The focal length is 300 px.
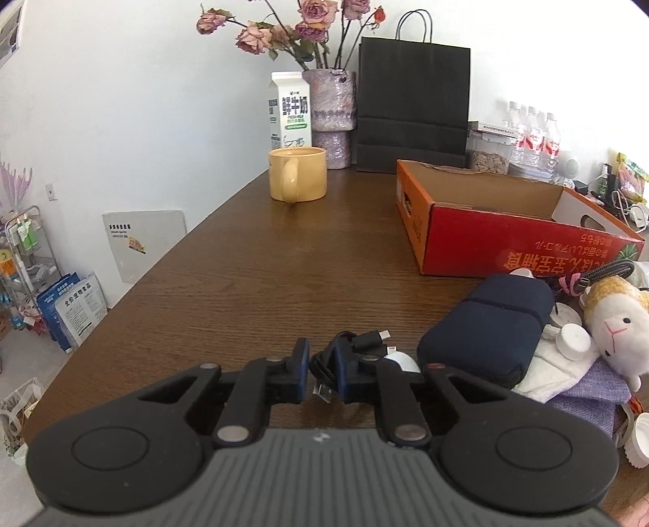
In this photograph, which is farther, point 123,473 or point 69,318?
point 69,318

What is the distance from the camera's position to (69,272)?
3.815 ft

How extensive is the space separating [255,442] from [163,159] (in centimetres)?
97.7

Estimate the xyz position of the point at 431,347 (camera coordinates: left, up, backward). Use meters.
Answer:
(-0.064, -0.045, -0.167)

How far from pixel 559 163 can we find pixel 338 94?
24.46 inches

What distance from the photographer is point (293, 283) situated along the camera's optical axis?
10.73 inches

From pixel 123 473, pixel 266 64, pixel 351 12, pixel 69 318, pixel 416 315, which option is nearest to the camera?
pixel 123 473

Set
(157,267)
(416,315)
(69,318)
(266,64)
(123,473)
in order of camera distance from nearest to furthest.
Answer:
(123,473)
(416,315)
(157,267)
(266,64)
(69,318)

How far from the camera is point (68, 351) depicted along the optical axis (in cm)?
97.9

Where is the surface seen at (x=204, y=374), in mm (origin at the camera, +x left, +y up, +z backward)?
(37, -32, -85)

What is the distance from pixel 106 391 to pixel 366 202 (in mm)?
424

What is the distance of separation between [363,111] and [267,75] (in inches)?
11.26

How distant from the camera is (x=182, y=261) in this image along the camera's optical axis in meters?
0.308

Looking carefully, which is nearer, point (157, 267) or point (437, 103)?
point (157, 267)

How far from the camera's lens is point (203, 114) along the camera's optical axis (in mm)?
730

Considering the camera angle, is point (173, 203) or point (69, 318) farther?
point (69, 318)

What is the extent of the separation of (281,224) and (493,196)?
1.128ft

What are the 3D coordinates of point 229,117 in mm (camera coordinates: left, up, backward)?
(256, 420, -728)

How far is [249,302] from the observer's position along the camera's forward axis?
0.247 metres

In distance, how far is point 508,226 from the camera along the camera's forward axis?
9.26 inches

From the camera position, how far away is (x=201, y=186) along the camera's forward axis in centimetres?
84.6

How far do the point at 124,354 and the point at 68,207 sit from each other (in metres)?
1.283

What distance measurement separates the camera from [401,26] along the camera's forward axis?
0.541 meters
